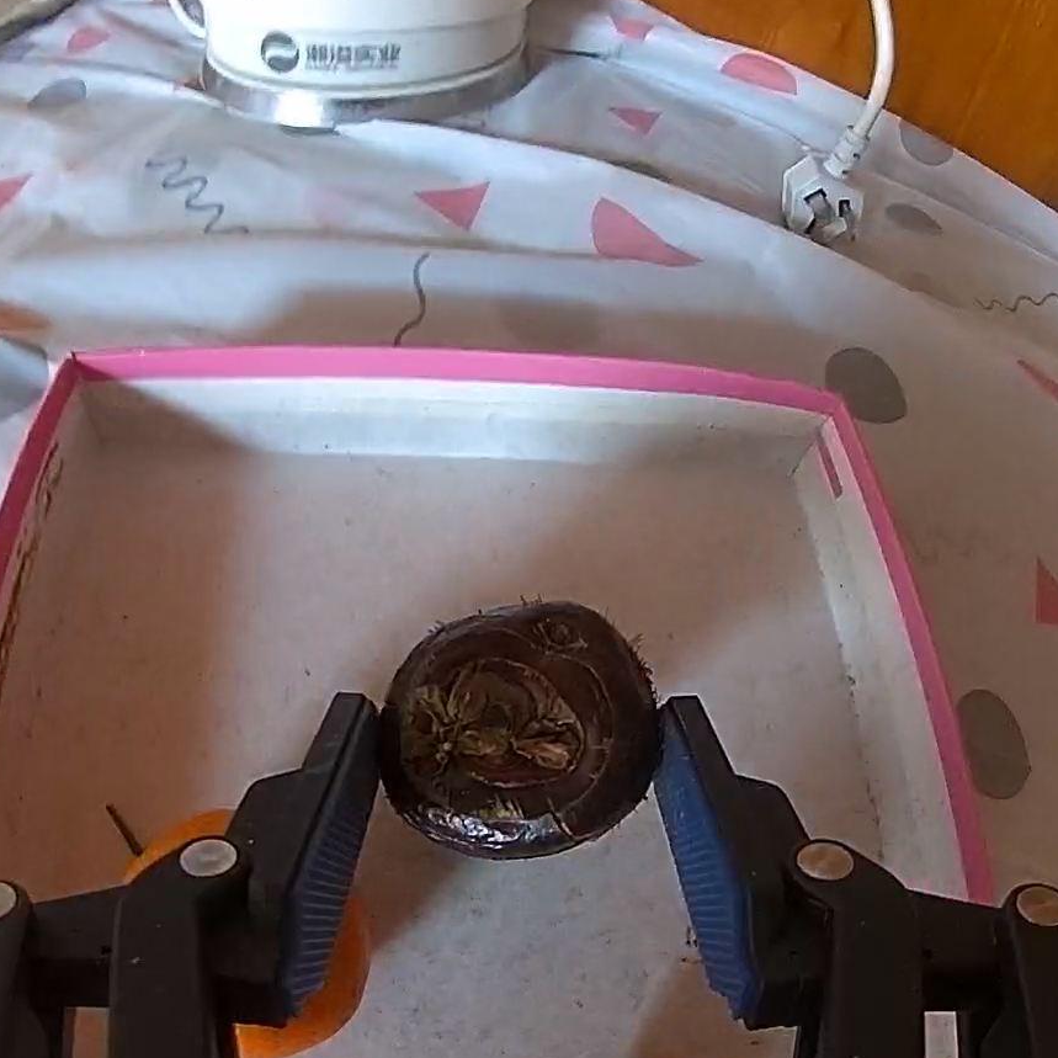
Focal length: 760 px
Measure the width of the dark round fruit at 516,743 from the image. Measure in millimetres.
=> 40
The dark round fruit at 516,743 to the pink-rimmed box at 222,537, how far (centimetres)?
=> 9.2
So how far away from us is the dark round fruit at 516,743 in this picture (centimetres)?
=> 9.8
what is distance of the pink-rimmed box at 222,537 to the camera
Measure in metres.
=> 0.158
